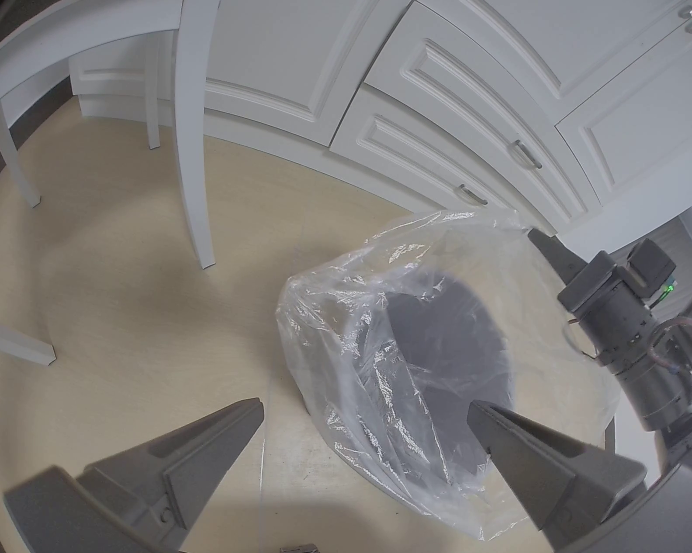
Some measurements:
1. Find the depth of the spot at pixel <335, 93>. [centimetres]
39.2cm
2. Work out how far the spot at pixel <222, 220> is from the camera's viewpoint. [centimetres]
41.9cm
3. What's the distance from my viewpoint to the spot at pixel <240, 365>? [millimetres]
328mm
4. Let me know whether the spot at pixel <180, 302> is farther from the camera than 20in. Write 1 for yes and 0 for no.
0
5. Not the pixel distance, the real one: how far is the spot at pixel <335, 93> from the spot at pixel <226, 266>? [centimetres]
40.1cm
